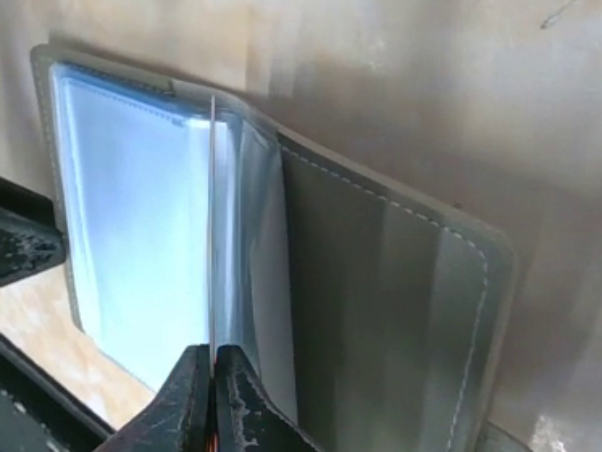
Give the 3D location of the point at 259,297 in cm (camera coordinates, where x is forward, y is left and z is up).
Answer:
(16.7, 1.0, -1.7)

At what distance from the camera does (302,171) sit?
158 millimetres

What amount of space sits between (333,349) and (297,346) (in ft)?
0.039

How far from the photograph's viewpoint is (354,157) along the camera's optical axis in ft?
0.499

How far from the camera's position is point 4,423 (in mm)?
354

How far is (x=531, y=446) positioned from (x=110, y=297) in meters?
0.130

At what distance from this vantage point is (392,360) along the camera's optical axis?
159 mm

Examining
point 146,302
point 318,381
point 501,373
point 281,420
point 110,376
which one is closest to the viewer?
point 281,420

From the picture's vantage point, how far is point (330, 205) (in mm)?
156

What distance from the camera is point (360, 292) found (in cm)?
15.9

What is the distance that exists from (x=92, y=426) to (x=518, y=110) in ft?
0.789

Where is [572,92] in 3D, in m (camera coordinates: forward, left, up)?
(0.120, -0.044, 0.022)

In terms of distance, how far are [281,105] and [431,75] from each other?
0.038 meters

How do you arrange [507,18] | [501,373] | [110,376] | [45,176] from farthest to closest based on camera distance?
1. [110,376]
2. [45,176]
3. [501,373]
4. [507,18]

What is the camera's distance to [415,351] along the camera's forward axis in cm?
15.3

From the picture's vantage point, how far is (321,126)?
6.08 inches

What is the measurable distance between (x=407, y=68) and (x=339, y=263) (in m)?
0.046

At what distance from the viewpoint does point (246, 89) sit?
0.165 meters

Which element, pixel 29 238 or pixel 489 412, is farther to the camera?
pixel 29 238

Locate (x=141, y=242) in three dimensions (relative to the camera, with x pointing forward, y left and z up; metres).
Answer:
(0.194, 0.046, -0.005)

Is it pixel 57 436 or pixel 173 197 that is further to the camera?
pixel 57 436

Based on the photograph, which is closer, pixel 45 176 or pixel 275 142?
pixel 275 142
